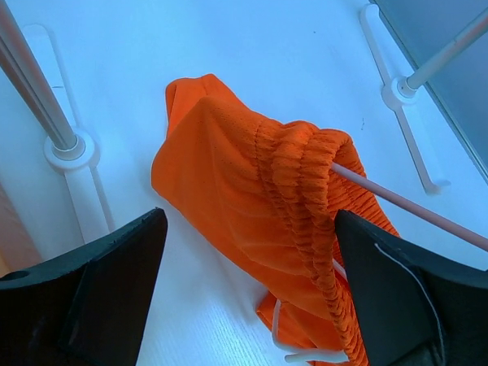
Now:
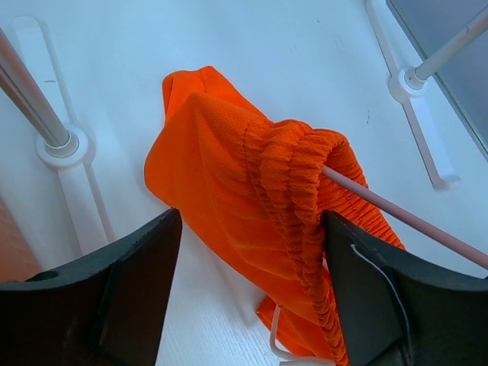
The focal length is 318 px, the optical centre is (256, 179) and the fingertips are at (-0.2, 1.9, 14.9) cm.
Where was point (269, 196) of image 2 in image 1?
[280, 192]
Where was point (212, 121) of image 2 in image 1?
[224, 123]
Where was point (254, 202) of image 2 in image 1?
[263, 199]
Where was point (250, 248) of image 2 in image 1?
[255, 245]
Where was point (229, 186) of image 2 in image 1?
[239, 185]
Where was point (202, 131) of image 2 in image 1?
[213, 133]
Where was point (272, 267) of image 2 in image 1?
[277, 262]
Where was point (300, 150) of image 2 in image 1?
[311, 149]
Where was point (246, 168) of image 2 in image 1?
[257, 167]
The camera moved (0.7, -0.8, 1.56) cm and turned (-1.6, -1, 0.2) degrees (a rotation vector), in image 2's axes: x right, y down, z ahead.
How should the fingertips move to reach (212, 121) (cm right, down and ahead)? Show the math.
Same point in image 1: (224, 123)
Lens distortion: small
Corrected for the turn = (224, 123) rotated by (1.6, 1, -0.2) degrees = (229, 114)
Parallax in x = 229 - 212 = 17 px
Pixels from centre = 229 - 256 = -27 px
Depth = (focal length × move right - pixels from centre × move ahead) / parallax = (318 × 0.7 - (-27) × 1.56) / 17 = (222.6 - (-42.12)) / 17 = 264.72 / 17 = 15.6 cm
Right of the camera = (x - centre x) × depth / focal length = (212 - 256) × 15.6 / 318 = -2.2 cm
Down from the camera = (y - centre y) × depth / focal length = (121 - 179) × 15.6 / 318 = -2.8 cm
Offset = (right, down, depth) - fingertips = (-2.2, -2.8, 15.6) - (-0.2, 1.9, 14.9) = (-2.0, -4.7, 0.7) cm
If I closed now, would that point be between the fingertips? no
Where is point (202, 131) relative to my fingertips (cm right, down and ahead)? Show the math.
Same point in image 1: (213, 133)
Lens distortion: small
Corrected for the turn = (213, 133) rotated by (1.6, 1, -0.2) degrees = (218, 124)
Parallax in x = 218 - 202 = 16 px
Pixels from centre = 218 - 256 = -38 px
Depth = (focal length × move right - pixels from centre × move ahead) / parallax = (318 × 0.7 - (-38) × 1.56) / 16 = (222.6 - (-59.28)) / 16 = 281.88 / 16 = 17.6 cm
Right of the camera = (x - centre x) × depth / focal length = (202 - 256) × 17.6 / 318 = -3.0 cm
Down from the camera = (y - centre y) × depth / focal length = (131 - 179) × 17.6 / 318 = -2.7 cm
Offset = (right, down, depth) - fingertips = (-3.0, -2.7, 17.6) - (-0.2, 1.9, 14.9) = (-2.8, -4.6, 2.7) cm
If I closed now, would that point be between the fingertips? no
